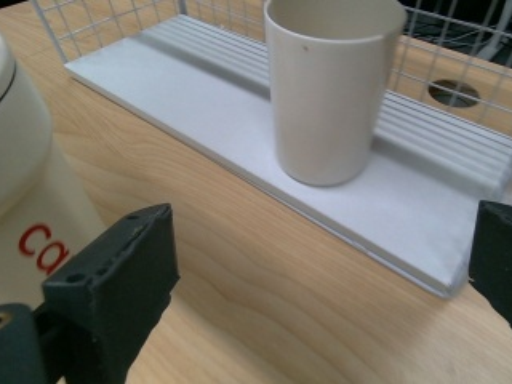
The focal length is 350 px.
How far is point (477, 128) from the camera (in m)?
0.278
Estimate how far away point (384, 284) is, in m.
0.208
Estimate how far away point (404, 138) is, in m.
0.268
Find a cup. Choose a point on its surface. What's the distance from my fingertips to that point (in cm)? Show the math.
Where the fingertips would meet: at (321, 212), depth ~ 11.2 cm
Cup: at (314, 141), depth ~ 20.2 cm
Forward = object depth - fingertip depth = 20.2 - 11.2 = 9.0 cm
Right of the fingertips ~ 0.3 cm
Down from the fingertips ~ -3.5 cm
Total distance = sqrt(forward**2 + right**2 + down**2) = sqrt(9.0**2 + 0.3**2 + (-3.5)**2) = 9.7 cm
